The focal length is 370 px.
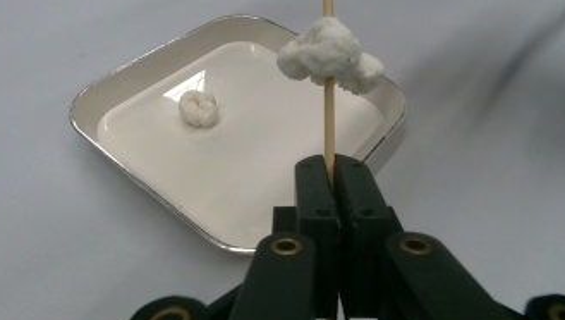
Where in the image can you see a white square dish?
(139, 80)

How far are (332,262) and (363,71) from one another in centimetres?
4.3

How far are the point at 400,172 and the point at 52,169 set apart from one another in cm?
18.8

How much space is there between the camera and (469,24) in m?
0.323

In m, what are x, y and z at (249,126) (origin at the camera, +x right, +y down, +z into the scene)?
(-0.019, -0.020, 0.222)

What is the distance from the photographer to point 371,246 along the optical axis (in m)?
0.072

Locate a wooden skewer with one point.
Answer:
[328,88]

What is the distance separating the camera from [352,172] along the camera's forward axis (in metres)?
0.090

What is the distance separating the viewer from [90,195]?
7.42 inches

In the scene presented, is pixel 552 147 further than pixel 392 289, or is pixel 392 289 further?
pixel 552 147

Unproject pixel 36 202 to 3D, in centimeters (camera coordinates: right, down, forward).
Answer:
(-12.1, 2.1, 18.4)

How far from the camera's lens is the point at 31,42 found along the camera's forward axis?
0.270 metres

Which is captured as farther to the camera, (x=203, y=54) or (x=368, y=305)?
(x=203, y=54)

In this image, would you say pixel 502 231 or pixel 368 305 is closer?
pixel 368 305

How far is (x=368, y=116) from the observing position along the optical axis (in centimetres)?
23.5

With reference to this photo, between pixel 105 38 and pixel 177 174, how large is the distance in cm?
14.7

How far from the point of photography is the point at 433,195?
0.200m

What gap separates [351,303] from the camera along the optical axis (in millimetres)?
73

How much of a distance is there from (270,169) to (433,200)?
0.292 ft
